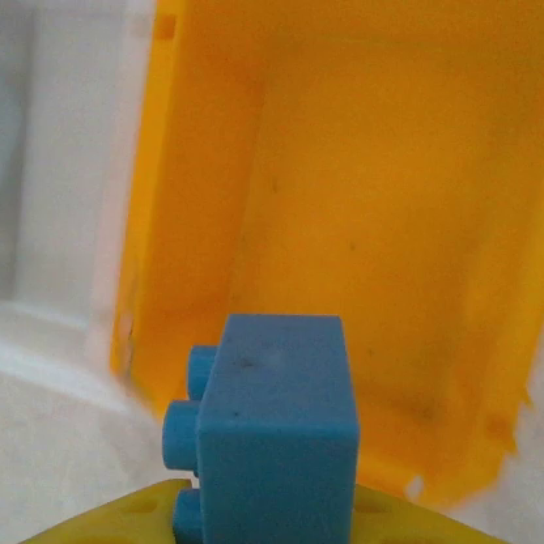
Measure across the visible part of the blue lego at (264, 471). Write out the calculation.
Real size ≈ 2.0 cm
Edges: (194, 471), (355, 471)
Apparent size = 355 - 194 = 161 px
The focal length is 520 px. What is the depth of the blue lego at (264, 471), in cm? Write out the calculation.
Distance from the camera = focal length × real size / apparent size = 520 × 2.0 / 161 = 6.5 cm
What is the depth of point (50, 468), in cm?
29.1
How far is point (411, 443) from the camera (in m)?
0.194
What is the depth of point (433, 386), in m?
0.211
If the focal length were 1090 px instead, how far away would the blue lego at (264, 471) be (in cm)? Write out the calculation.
Distance from the camera = focal length × real size / apparent size = 1090 × 2.0 / 161 = 13.5 cm
